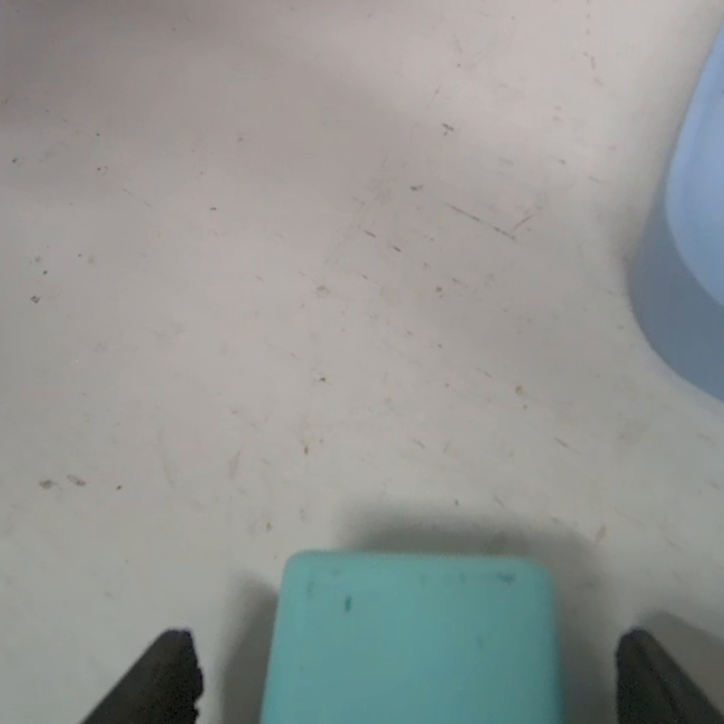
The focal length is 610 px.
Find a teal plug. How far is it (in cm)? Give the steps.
Pixel: (411, 709)
Edges: (264, 707), (561, 707)
Span in the image = 561 - 264 = 297 px
Real span ≈ 3.7 cm
Distance from the camera = focal length · real span / span in the image = 610 · 3.7 / 297 = 7.6 cm
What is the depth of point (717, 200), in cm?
10.0
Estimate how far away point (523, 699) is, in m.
0.075
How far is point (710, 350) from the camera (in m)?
0.105
